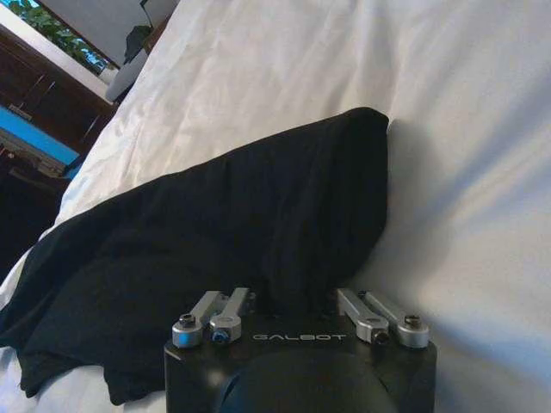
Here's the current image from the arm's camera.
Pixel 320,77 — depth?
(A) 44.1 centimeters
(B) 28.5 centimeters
B
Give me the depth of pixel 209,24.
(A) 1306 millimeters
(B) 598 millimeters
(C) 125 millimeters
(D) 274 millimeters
B
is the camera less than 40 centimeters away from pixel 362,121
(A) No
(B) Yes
B
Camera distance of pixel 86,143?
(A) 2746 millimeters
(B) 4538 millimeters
B
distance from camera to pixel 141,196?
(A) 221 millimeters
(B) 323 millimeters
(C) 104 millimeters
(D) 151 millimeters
B
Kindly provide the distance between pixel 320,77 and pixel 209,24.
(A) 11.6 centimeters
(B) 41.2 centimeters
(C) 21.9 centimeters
B
